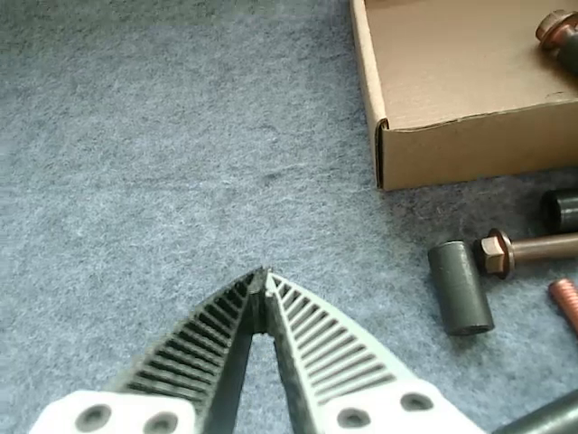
Prompt: Which one is more in the foreground, the surface at x=259, y=304 or the surface at x=414, y=195? Return JSON.
Response: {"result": "surface at x=259, y=304"}

Prompt: Which one is more in the foreground, the surface at x=121, y=231 or the surface at x=505, y=122? Return JSON.
Response: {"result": "surface at x=505, y=122"}

Prompt: depth of the surface at x=347, y=180
I need it in millimeters. Roughly is fine. Return JSON.
Response: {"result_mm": 207}

Prompt: From this vantage point, how far off is the surface at x=312, y=152? I need it in millimeters. Roughly is fine. Return JSON.
Response: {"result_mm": 220}

Prompt: Tell me how far it is between the surface at x=505, y=122 and the surface at x=259, y=304. I need it in millimeters. Roughly is fine. Return JSON.
Response: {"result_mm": 112}

Prompt: Find the real distance, not the image one, between the surface at x=130, y=193 and the surface at x=121, y=231. I need it in millimeters. Roughly is fine. Return JSON.
Response: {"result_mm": 24}

Prompt: I want to know how far the surface at x=130, y=193 is from the camera. I need it in millimeters. Roughly is fine. Return JSON.
Response: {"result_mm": 238}

